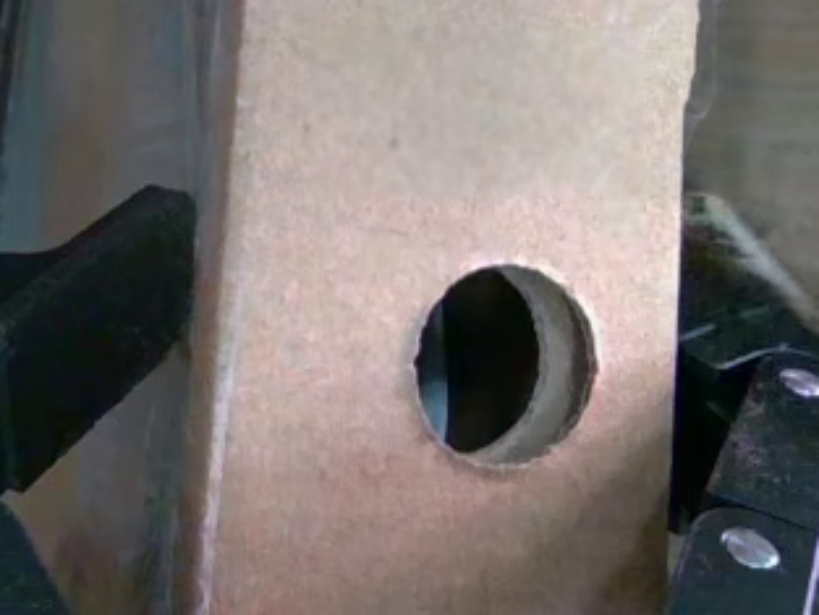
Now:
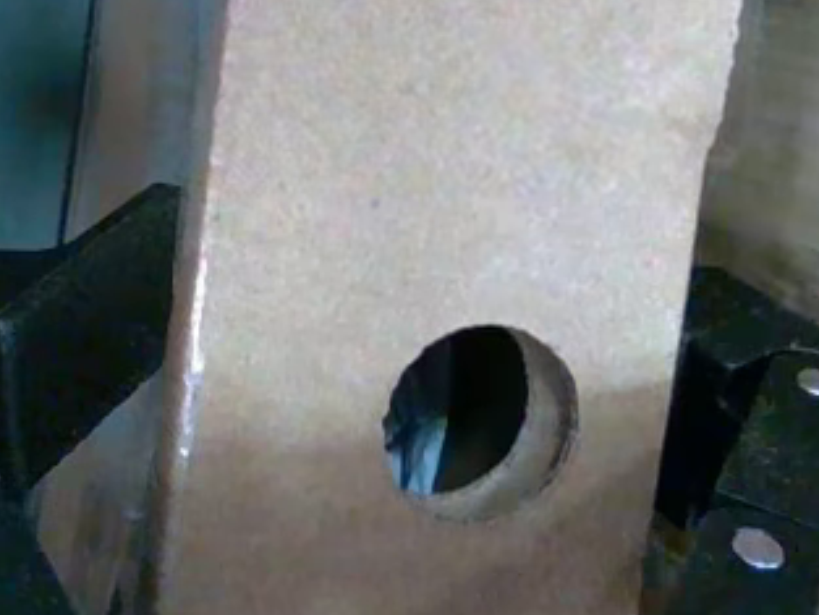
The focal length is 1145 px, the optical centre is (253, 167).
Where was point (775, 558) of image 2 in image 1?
on the gripper
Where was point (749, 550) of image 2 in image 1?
on the gripper
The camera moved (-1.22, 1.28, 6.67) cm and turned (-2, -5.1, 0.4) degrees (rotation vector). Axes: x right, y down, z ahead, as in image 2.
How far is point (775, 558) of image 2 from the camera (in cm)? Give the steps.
Match in image 1: it moves with the camera, so can't triangulate
Depth ≈ 8.8 cm
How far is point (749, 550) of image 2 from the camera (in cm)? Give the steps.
Match in image 1: it moves with the camera, so can't triangulate
Depth ≈ 8.9 cm
